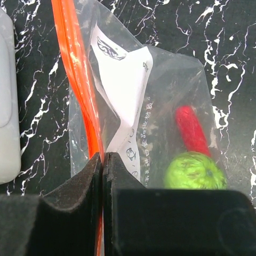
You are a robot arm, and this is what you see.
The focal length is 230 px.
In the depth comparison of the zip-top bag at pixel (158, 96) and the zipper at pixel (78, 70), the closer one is the zipper.
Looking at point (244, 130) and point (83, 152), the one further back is point (83, 152).
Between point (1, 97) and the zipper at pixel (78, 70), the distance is 13.1 inches.
